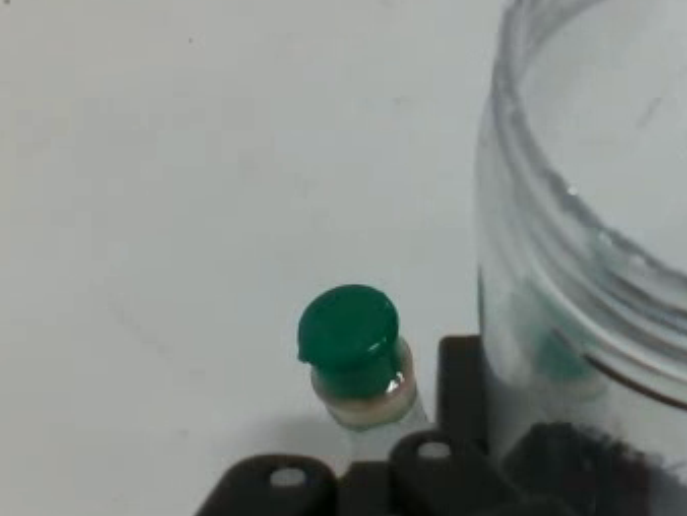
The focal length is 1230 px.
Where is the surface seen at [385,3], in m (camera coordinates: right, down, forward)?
(0.023, -0.142, 0.685)

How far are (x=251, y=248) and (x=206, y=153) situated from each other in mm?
72

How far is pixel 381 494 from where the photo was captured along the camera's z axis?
149 mm

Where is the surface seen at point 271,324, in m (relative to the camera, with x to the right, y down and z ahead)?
(-0.033, 0.030, 0.564)

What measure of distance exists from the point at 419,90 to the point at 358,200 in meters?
0.077

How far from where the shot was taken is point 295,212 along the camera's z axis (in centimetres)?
60.3

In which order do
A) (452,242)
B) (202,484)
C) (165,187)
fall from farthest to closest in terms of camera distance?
1. (165,187)
2. (452,242)
3. (202,484)

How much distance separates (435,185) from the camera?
595 millimetres

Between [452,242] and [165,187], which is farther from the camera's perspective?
[165,187]

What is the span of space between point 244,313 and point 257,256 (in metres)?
0.033

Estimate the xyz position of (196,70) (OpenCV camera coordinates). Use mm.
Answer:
(-79, -102, 681)

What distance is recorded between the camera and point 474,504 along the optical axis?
0.132 metres

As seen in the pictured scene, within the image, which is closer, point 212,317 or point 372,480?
point 372,480

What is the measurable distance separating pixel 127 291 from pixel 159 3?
0.681 ft

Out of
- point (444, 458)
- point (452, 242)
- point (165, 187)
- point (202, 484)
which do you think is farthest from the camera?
point (165, 187)

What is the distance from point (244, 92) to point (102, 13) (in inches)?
4.71

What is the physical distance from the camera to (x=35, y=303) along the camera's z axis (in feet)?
1.974

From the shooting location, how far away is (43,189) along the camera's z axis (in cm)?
64.8

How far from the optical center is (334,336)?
1.399 ft

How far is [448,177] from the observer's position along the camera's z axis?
23.49 inches

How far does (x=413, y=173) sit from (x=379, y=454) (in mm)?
182

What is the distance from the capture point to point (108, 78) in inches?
27.25
